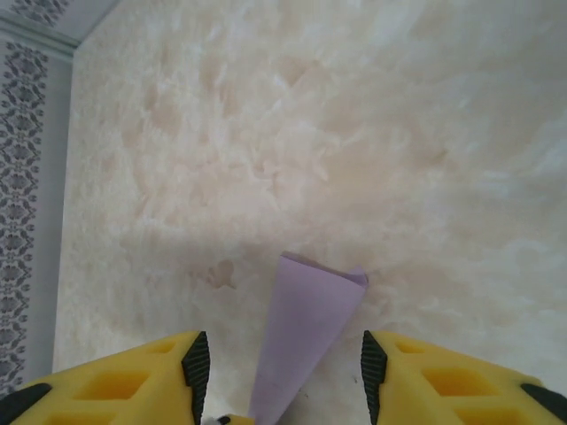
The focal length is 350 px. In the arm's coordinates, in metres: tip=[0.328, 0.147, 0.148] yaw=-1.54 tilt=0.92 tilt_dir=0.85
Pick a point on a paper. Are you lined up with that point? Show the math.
Paper: at (315, 298)
Where the gripper would land if lowered straight down: (457, 299)
Offset right in the picture ≈ -0.099 m
Offset up in the picture ≈ -0.006 m
Picture right, in the arm's axes = (cos(yaw), sin(yaw)) = (cos(-1.54), sin(-1.54)) = (0.031, -1.000)
Picture up, in the arm's axes = (-sin(yaw), cos(yaw)) = (1.000, 0.031)
Move = offset right × picture right + offset up × picture up = -0.099 × (0.031, -1.000) + (-0.006) × (1.000, 0.031) = (-0.009, 0.099) m
Goal = tip + move = (0.328, 0.147) + (-0.009, 0.099) = (0.319, 0.246) m
Distance to move = √((-0.009)² + 0.099²) = 0.099 m
Lined up (within 0.02 m)? 0.099 ≥ 0.02, so no
